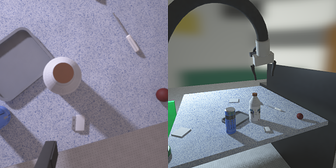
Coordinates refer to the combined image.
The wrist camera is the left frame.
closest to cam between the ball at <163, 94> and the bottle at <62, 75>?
The bottle, I think.
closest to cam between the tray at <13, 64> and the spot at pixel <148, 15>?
The tray at <13, 64>, I think.
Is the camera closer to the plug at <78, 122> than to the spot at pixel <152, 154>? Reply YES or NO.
YES
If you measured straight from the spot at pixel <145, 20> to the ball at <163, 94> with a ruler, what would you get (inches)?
About 8.8 inches apart.
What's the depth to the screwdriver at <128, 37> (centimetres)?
About 40.6 centimetres from the camera.
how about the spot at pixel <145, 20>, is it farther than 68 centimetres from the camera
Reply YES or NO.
NO
